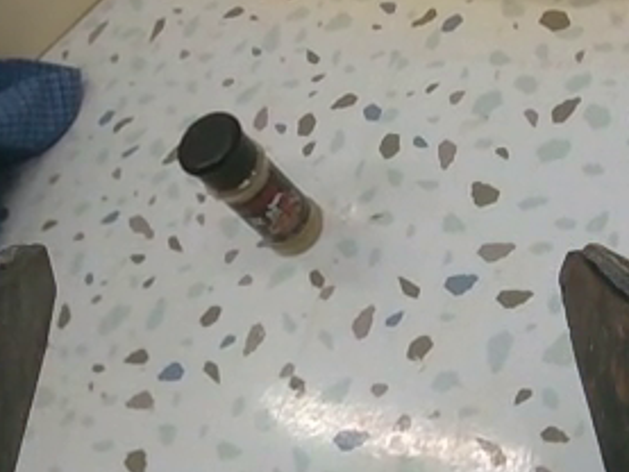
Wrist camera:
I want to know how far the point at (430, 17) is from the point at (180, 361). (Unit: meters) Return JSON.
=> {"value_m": 0.283}
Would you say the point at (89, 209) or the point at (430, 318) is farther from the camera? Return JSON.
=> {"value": "point at (89, 209)"}
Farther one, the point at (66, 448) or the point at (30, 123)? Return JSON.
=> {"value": "point at (30, 123)"}
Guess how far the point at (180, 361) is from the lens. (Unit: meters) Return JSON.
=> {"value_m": 0.564}
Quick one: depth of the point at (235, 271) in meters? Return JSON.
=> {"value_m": 0.579}
